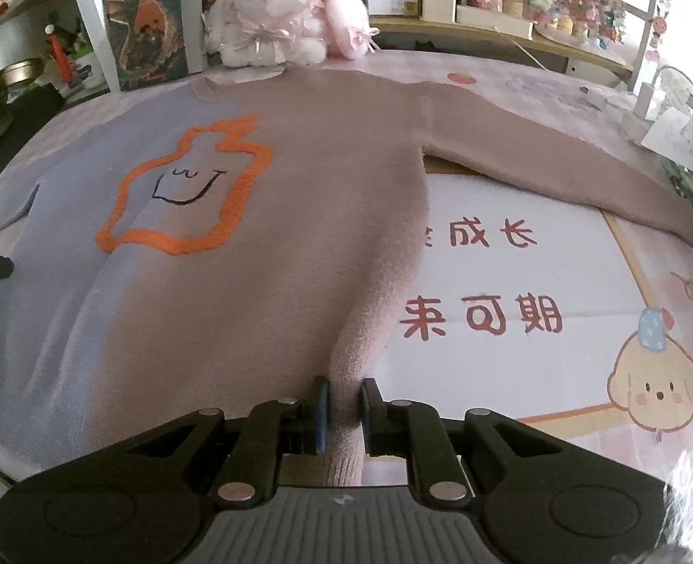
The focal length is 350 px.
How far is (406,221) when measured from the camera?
217 millimetres

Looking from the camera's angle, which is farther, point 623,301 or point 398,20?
point 398,20

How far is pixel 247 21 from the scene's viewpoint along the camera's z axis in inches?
14.76

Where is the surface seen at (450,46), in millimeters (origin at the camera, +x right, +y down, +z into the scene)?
(196, -444, 552)

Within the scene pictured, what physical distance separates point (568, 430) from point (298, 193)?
0.727 feet

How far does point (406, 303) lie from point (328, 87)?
0.267 meters

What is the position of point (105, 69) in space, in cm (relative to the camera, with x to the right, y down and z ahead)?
(-42.3, -38.7, 45.1)

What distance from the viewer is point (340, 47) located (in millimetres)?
401

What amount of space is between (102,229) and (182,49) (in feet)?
1.118

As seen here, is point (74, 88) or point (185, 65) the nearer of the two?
point (185, 65)

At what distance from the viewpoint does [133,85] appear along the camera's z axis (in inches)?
17.92

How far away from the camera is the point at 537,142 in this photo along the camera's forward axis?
29.0 cm

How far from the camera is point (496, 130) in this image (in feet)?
0.974

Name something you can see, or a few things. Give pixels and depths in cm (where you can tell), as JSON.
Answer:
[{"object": "tan sleeve", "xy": [561, 154], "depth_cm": 28.0}, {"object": "cartoon puppy", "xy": [657, 390]}]

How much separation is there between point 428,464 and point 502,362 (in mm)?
129

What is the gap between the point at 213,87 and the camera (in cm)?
38.1

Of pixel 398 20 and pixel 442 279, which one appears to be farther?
pixel 398 20

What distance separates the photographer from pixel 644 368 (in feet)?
0.527
